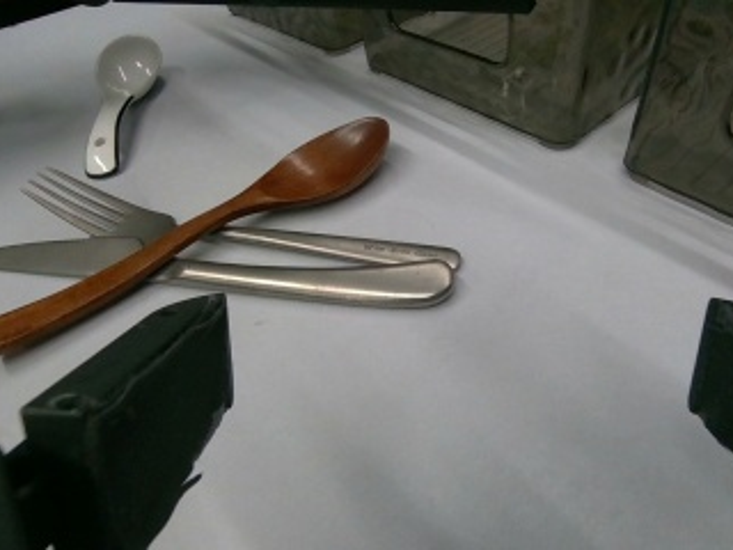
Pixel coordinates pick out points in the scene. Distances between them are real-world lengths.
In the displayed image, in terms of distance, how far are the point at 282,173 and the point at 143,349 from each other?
0.16m

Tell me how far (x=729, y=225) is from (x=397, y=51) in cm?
18.9

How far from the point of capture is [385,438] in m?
0.15

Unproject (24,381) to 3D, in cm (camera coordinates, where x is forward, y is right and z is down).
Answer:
(18.7, -12.1, 3.8)

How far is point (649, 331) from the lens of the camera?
0.15 meters

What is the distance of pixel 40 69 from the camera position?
0.40 m

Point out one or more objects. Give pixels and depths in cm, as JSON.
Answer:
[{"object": "steel knife", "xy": [211, 273], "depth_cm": 20.1}, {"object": "steel fork", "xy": [234, 234], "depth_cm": 21.5}]

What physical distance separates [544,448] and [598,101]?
0.16m

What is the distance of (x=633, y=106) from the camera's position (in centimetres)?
23.7

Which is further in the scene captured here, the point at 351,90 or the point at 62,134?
the point at 62,134

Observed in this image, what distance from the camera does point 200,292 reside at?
7.99 inches

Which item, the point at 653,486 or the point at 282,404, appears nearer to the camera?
the point at 653,486

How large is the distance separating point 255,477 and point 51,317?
10.4 centimetres

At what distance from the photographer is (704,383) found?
0.08 meters

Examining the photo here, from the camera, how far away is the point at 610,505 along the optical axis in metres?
0.12

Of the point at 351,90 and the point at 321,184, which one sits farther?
the point at 351,90

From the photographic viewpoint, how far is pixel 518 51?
0.21m

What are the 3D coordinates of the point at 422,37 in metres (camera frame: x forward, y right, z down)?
(0.257, 0.030, -0.123)
